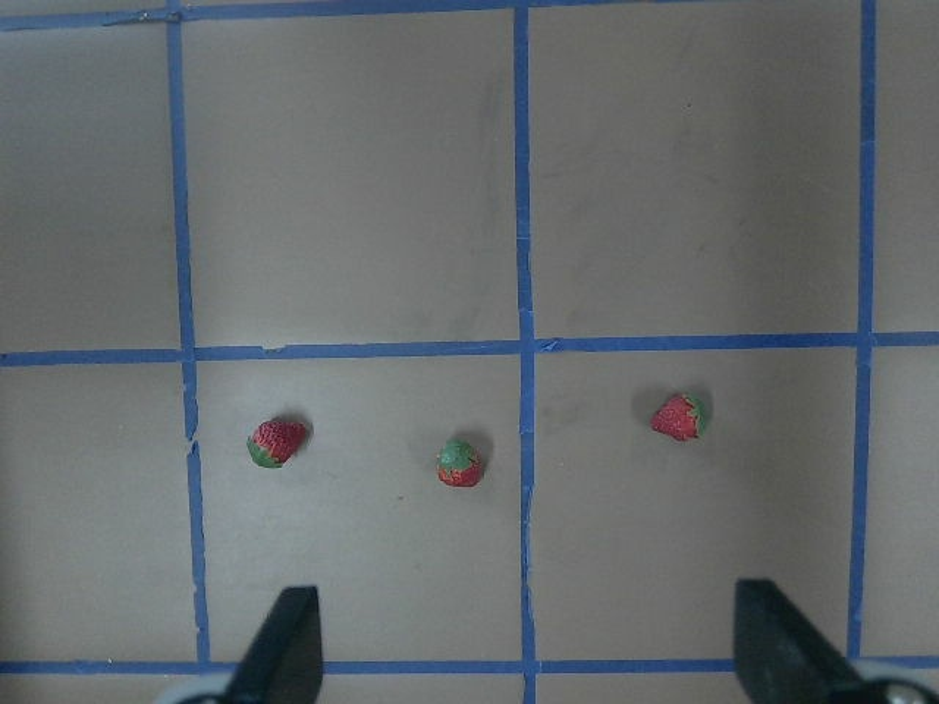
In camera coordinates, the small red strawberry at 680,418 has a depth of 456 mm.
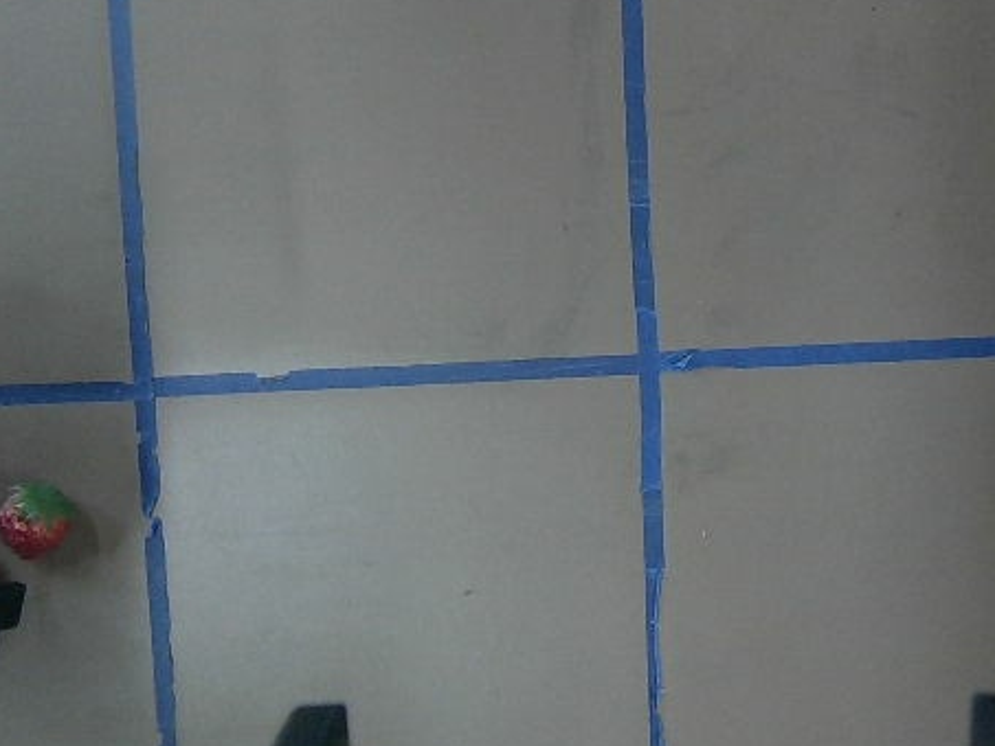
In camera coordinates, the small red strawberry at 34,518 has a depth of 467 mm.
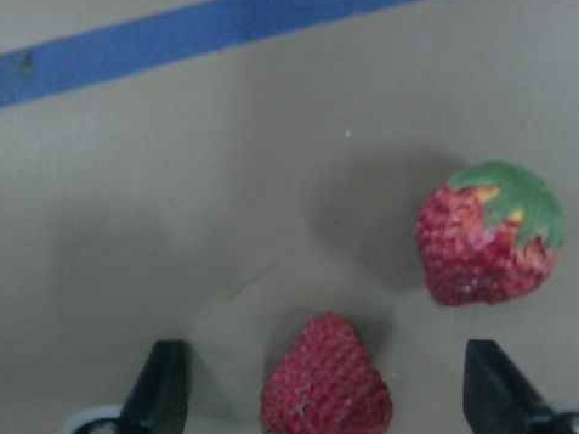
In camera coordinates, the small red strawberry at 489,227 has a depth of 121 mm.
